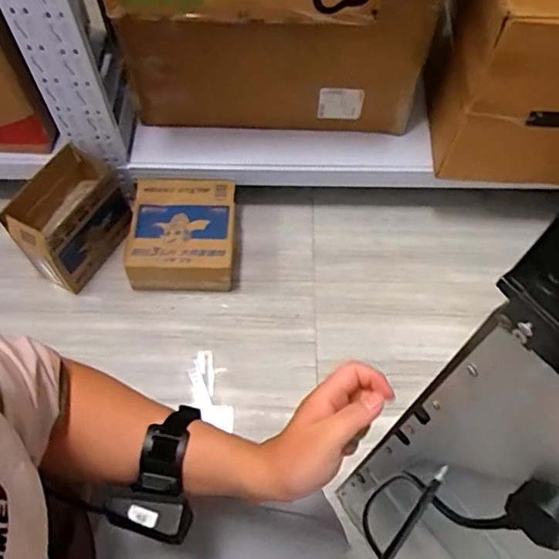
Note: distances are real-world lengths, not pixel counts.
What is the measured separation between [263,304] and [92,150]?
457 mm

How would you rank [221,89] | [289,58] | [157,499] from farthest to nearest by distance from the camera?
[221,89] > [289,58] > [157,499]

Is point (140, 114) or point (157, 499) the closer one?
point (157, 499)

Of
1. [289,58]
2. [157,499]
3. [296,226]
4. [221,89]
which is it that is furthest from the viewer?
[296,226]

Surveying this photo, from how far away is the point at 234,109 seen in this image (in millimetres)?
1088

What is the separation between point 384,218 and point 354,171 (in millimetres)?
163

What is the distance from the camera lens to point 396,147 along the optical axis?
1.06 metres

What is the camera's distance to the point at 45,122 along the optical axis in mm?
1040

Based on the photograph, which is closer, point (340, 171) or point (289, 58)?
point (289, 58)

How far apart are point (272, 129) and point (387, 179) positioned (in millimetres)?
265

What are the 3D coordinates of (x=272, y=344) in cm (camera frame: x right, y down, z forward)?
(-1.3, 12.8, 103.6)

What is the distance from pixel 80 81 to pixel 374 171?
57.3 cm

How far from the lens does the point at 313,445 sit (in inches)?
16.67

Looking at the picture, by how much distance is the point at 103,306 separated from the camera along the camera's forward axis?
107.3cm

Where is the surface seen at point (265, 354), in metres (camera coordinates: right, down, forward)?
(-0.026, 0.146, 1.026)

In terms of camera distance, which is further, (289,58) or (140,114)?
(140,114)

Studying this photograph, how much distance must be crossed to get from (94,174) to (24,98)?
0.603ft

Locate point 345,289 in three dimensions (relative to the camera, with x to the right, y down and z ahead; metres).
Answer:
(0.138, 0.020, 1.106)

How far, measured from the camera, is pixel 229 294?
109.5 cm

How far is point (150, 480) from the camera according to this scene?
45.0 cm

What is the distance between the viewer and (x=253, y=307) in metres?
1.08

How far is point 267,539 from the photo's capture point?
22.34 inches

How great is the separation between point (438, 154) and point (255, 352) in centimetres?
53.0
